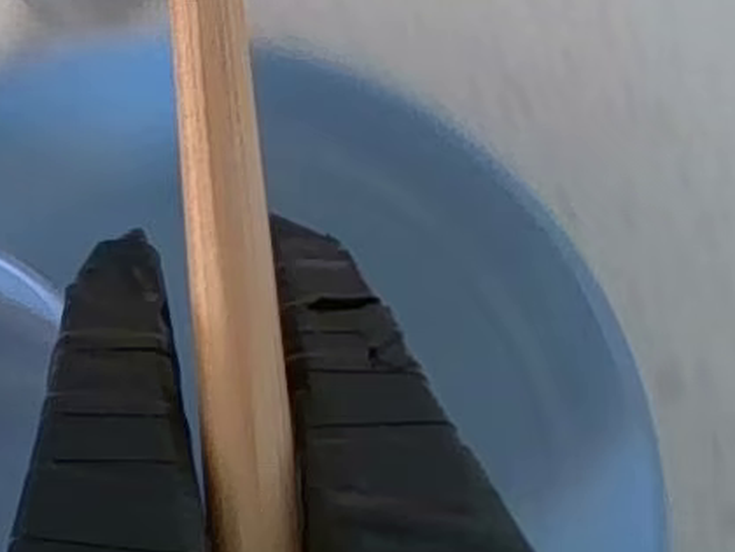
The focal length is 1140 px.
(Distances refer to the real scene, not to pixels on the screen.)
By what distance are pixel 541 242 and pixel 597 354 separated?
23mm

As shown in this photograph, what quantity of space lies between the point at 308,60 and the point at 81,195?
57 mm

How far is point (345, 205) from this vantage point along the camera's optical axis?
23.8 cm

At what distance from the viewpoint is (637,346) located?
9.12 inches

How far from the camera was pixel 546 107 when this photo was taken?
0.841 feet

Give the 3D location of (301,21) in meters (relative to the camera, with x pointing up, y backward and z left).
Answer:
(0.061, -0.279, 0.017)

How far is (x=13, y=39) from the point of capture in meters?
0.284

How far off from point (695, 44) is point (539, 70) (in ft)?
0.100

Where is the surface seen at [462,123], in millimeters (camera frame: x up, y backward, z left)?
(33, -259, -19)

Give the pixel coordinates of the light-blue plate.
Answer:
(513,372)

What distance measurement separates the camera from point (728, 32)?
0.256 m

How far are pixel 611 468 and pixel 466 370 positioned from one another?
1.31 inches

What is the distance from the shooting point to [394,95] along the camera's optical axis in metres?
0.228

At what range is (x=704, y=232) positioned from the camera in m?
0.238

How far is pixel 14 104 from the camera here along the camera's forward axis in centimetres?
24.2
